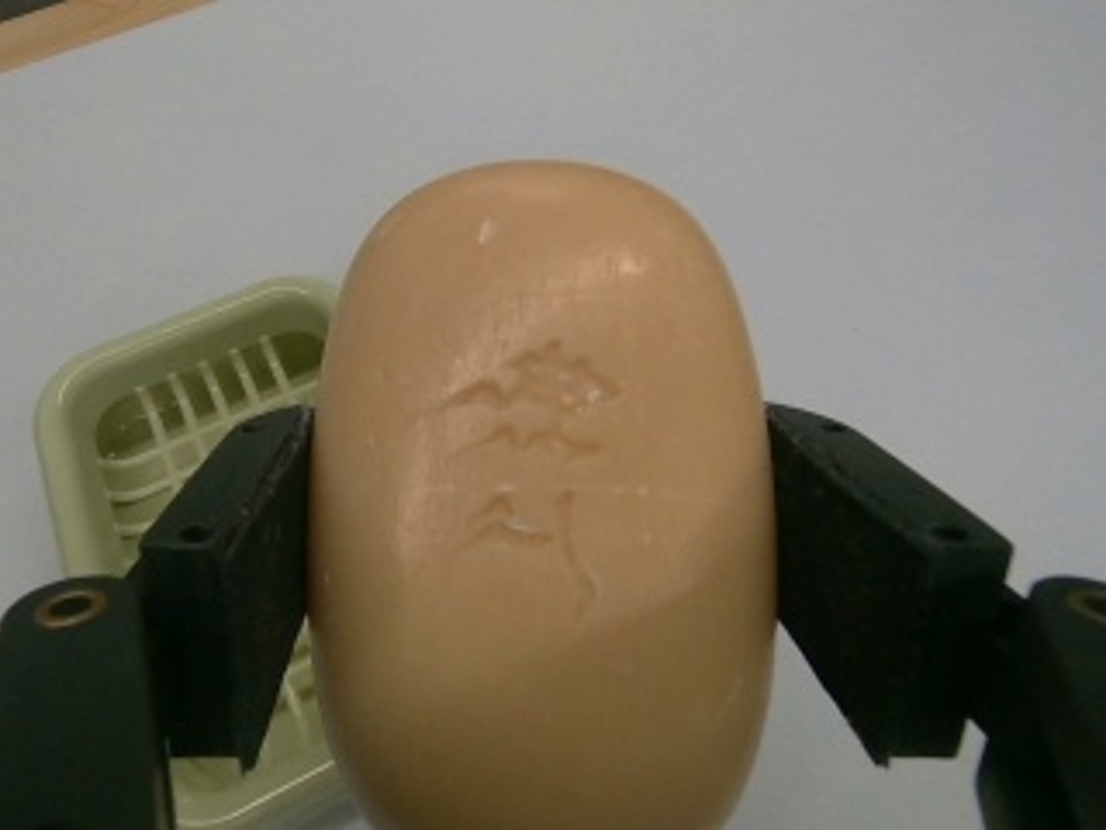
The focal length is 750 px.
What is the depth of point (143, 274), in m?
0.24
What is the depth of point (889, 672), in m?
0.07
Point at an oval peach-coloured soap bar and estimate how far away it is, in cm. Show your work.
Position in the image: (540, 489)
Edge pixels: (312, 496), (769, 496)
Apparent size = 769 - 312 = 457 px
Physical size ≈ 5.1 cm
Depth = focal length · physical size / apparent size = 750 · 5.1 / 457 = 8.4 cm
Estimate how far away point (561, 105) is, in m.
0.28
